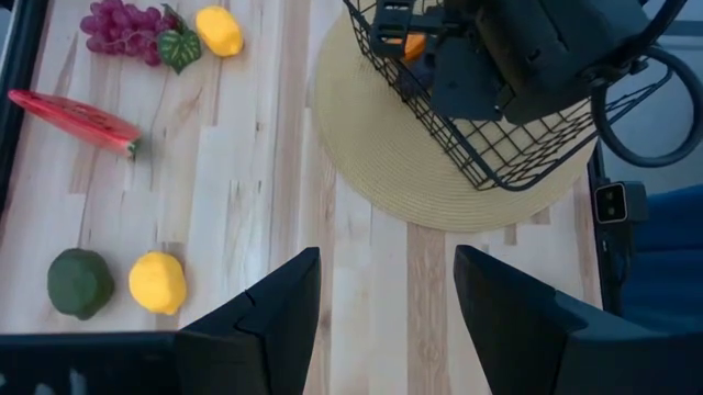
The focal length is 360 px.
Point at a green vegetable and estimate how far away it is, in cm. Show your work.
Pixel: (79, 279)
Endpoints: (55, 259), (102, 306)
Size in the image = sqrt((102 - 55)**2 + (306 - 259)**2) = 66 px
Actual size ~ 7.0 cm
Depth = focal length * actual size / size in the image = 360 * 7.0 / 66 = 38.2 cm
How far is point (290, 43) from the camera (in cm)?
48.1
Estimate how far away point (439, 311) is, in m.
0.414
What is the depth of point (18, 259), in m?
0.417
